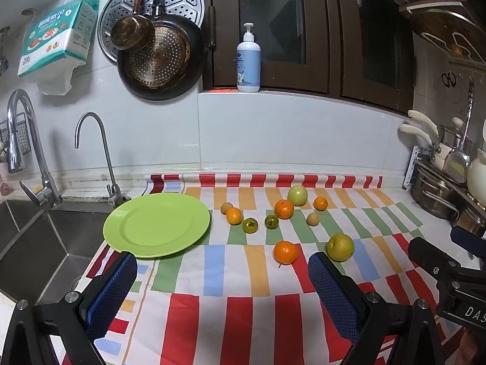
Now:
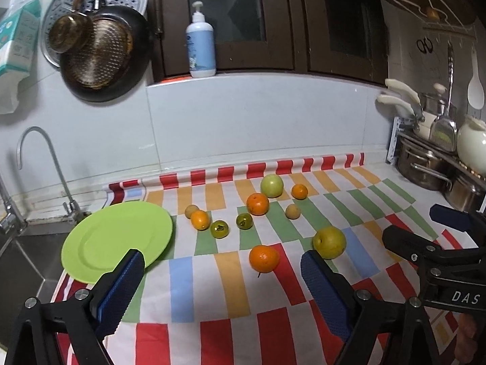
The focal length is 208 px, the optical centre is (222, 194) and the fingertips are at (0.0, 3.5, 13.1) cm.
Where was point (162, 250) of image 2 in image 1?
[199, 237]
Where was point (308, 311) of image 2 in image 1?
[316, 299]
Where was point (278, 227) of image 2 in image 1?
[299, 231]
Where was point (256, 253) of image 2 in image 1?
[280, 247]
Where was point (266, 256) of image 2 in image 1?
[288, 249]
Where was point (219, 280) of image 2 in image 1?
[246, 266]
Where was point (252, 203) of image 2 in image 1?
[279, 207]
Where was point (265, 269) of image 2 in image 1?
[286, 261]
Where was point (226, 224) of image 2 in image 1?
[256, 221]
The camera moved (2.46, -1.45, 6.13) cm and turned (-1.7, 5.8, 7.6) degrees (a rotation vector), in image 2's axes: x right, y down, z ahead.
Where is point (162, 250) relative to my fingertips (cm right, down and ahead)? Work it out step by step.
In image 1: (199, 237)
Lens distortion: too large to triangulate
Depth by eye: about 29.2 cm
Right of the camera: about -9.0 cm
Down from the camera: about 8.4 cm
From the fingertips = (right, down, depth) - fingertips = (-9.0, 8.4, 29.2) - (0.0, 3.5, 13.1) = (-9.0, 4.9, 16.1) cm
Between the fingers? no
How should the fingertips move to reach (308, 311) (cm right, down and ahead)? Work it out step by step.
In image 1: (316, 299)
Lens distortion: too large to triangulate
Depth by eye: about 20.8 cm
Right of the camera: about 10.4 cm
Down from the camera: about 14.2 cm
From the fingertips = (right, down, depth) - fingertips = (10.4, 14.2, 20.8) - (0.0, 3.5, 13.1) = (10.4, 10.7, 7.7) cm
Between the fingers? no
